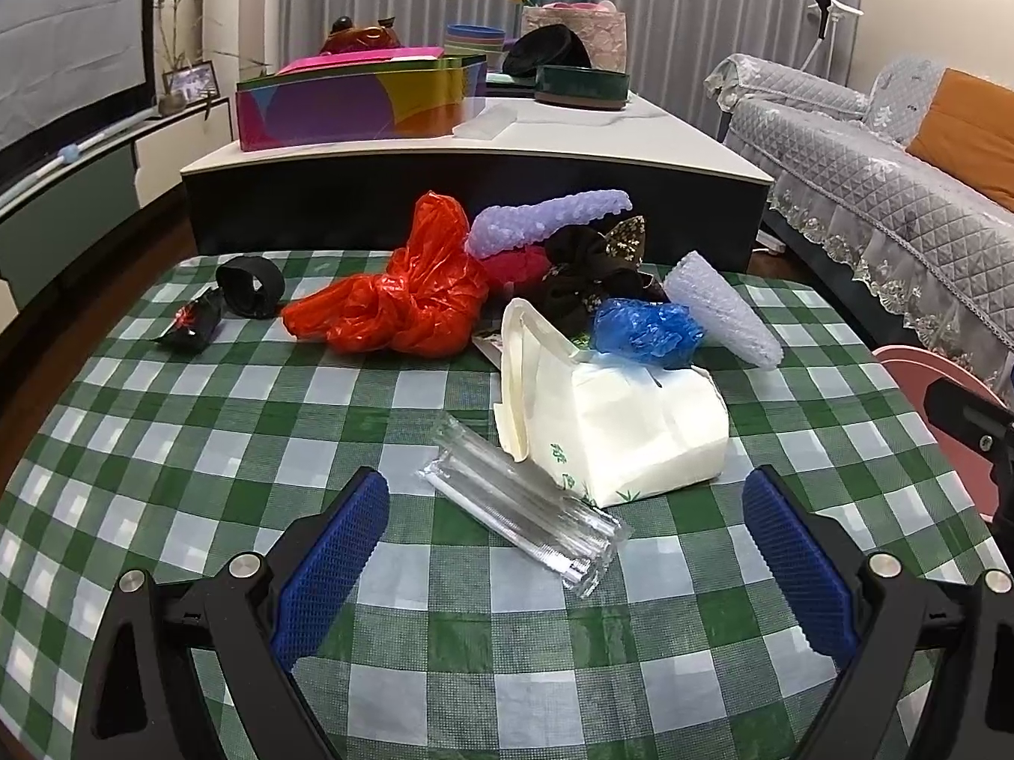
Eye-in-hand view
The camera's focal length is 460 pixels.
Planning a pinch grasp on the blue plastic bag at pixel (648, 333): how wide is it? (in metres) 0.035m
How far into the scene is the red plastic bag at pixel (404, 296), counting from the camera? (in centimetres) 25.7cm
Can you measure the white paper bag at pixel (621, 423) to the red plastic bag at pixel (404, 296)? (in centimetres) 14.3cm
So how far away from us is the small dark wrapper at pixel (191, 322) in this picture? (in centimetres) 25.5cm
